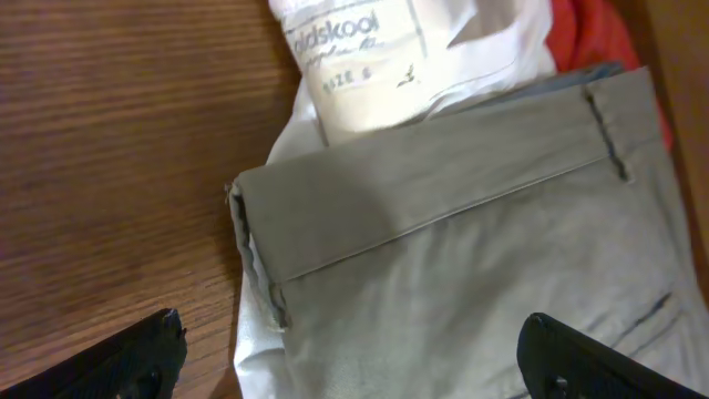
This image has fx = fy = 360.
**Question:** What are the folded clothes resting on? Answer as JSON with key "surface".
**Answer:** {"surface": "brown wooden surface"}

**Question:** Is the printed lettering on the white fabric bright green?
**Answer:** No, the lettering on the white fabric is grey.

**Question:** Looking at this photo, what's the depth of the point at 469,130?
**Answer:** 14.1 cm

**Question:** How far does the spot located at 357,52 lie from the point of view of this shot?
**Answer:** 12.4 cm

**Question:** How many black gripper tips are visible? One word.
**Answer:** Two

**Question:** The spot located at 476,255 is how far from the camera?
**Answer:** 13.4 cm

